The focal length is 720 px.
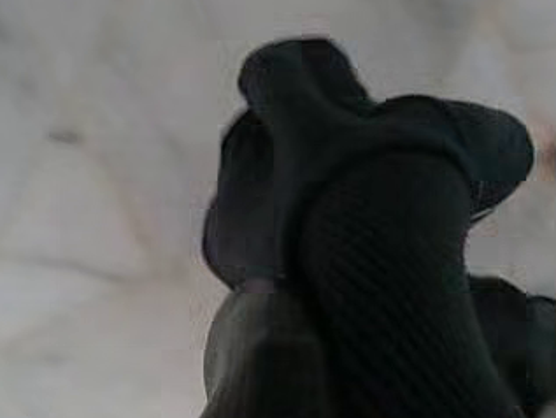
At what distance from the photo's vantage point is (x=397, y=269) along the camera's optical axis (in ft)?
0.244

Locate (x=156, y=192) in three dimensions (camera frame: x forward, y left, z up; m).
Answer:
(0.670, 0.113, 0.015)

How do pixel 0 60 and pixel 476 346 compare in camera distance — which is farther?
pixel 0 60

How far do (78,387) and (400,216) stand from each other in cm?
66.0

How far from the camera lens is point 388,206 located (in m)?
0.080

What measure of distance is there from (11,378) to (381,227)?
2.286 feet

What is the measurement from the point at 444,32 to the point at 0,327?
0.507m

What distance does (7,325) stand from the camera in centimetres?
69.9

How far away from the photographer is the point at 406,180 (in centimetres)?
8.4

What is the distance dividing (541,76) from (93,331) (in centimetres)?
47.1

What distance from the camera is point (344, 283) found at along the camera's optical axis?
0.244ft

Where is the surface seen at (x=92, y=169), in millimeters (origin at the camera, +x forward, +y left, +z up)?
(682, 177, 37)

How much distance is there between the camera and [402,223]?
7.9 cm

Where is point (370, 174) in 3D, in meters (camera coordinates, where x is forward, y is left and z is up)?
(0.085, -0.011, 0.004)

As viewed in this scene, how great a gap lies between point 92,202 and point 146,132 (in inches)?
3.36

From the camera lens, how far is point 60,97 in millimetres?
696

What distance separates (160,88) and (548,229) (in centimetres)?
37.2

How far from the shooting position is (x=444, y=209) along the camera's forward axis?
8.3 centimetres

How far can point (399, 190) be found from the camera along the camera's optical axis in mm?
83
